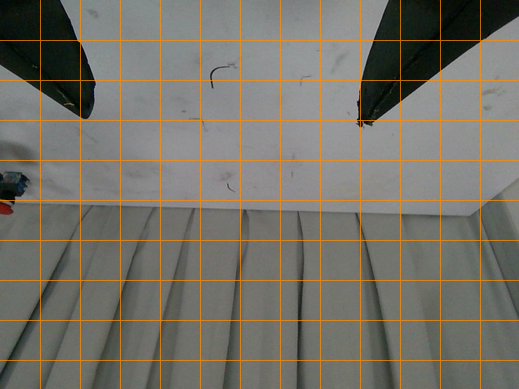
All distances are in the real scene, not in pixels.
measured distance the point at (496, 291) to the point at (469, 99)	37.2 centimeters
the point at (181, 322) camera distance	54.4 centimeters
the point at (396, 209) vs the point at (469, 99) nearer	the point at (469, 99)
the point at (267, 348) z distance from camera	52.0 centimeters
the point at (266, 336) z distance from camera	53.1 centimeters
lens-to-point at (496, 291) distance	57.8 centimeters
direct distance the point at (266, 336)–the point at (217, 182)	28.5 centimeters
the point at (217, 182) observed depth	61.4 centimeters
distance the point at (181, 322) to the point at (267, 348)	15.0 centimeters
